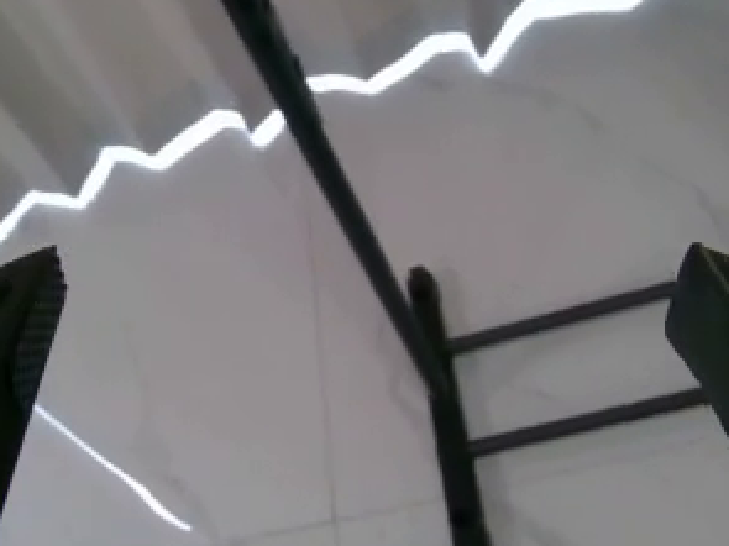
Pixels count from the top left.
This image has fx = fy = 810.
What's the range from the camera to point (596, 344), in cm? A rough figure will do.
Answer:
98 centimetres
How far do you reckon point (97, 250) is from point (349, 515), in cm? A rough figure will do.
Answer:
66 centimetres
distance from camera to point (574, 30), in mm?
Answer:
1299 millimetres
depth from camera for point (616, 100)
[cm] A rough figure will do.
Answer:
120 centimetres
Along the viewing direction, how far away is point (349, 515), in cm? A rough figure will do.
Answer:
93 centimetres
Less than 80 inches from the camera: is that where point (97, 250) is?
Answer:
yes
